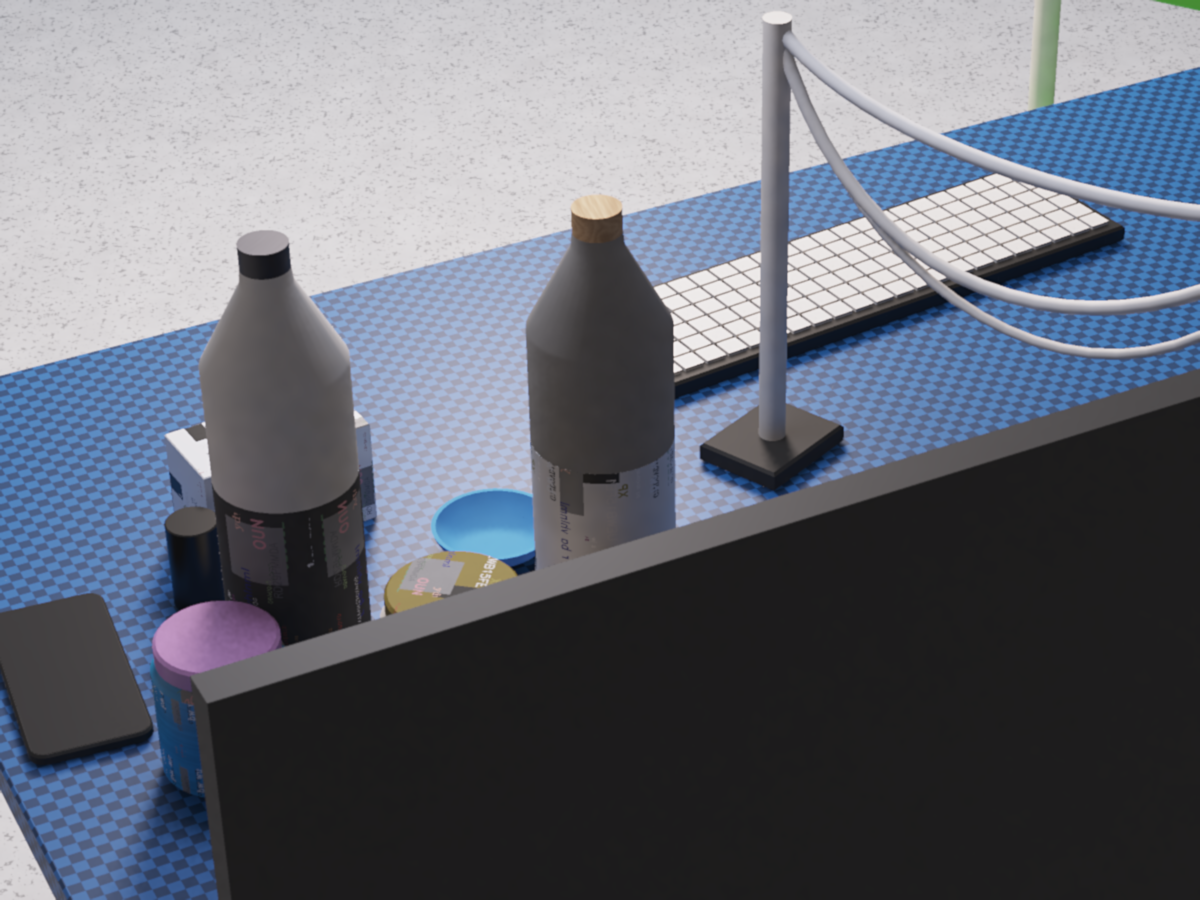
Input: Find the distance between the bowl seen at (488, 524) and the cylinder seen at (194, 556). Use m.
Output: about 0.21 metres
Input: Depth to the cylinder seen at (194, 556), please. Use m.
Output: about 1.82 metres
Input: Looking at this photo, would you say the phone seen at (70, 680) is nearer to the camera than the keyboard seen at (870, 277)? (Y/N)
Output: Y
Input: Find the distance between the surface at (744, 467) and the camera. Use m.
Output: about 1.96 metres
Input: What's the depth to the bowl seen at (488, 524), in m?
Output: about 1.92 metres
Input: Find the depth of the surface at (150, 541). Use m.
Output: about 1.92 metres
